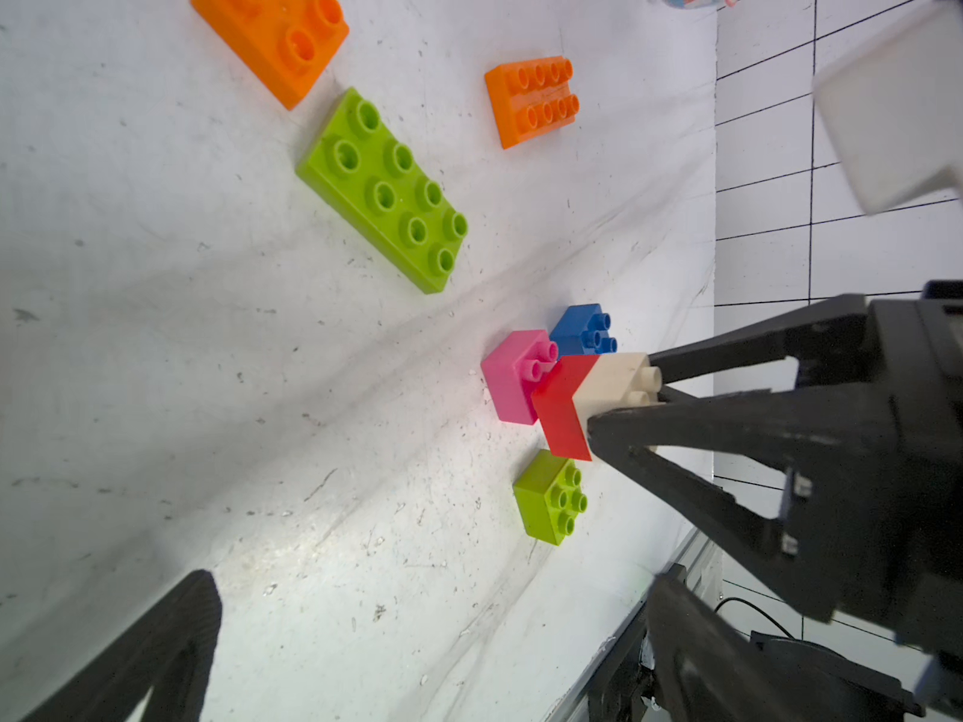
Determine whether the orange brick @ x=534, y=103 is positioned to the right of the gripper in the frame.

yes

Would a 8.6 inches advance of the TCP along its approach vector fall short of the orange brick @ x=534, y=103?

no

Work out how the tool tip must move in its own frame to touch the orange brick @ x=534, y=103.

1.9 inches right; 4.1 inches up; 6.6 inches forward

